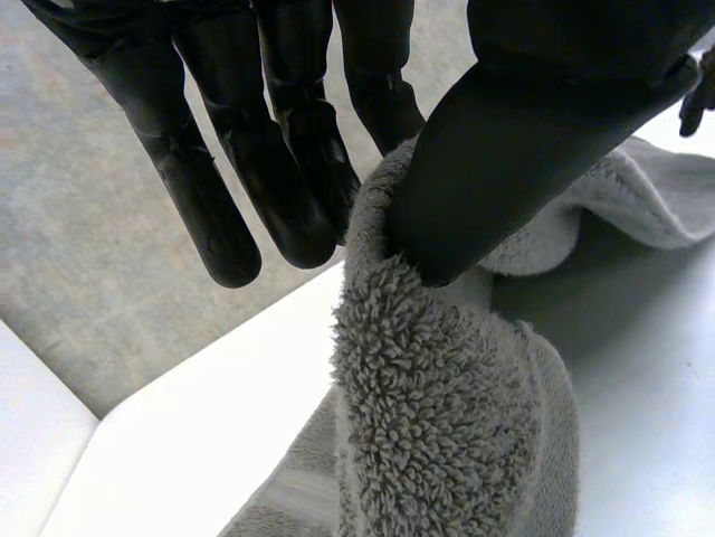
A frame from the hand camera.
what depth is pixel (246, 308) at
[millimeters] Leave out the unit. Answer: 748
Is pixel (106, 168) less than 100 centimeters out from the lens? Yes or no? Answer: Yes
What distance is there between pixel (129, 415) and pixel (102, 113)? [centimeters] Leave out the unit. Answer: 44.7
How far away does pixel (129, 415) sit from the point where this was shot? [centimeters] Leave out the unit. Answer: 66.0
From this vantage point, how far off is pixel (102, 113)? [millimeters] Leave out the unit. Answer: 624
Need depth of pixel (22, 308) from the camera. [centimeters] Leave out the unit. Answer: 65.9
